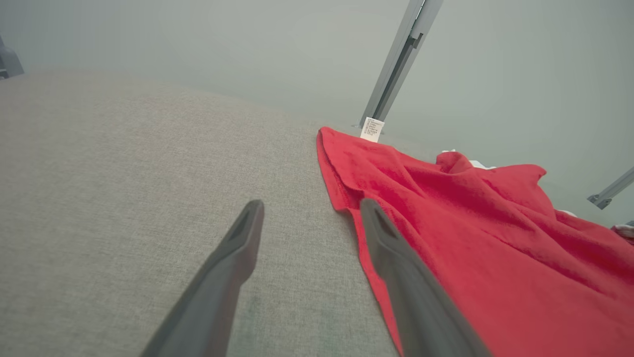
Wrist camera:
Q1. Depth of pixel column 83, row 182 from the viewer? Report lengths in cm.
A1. Approximately 18.0 cm.

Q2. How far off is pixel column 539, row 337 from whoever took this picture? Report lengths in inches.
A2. About 6.7 in from the camera.

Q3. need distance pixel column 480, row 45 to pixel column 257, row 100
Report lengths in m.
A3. I'd say 0.585 m.

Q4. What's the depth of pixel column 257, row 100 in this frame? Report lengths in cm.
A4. I'd estimate 66.9 cm.

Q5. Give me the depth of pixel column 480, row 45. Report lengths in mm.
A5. That's 584 mm.

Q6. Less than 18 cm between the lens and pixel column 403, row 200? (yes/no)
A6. No.

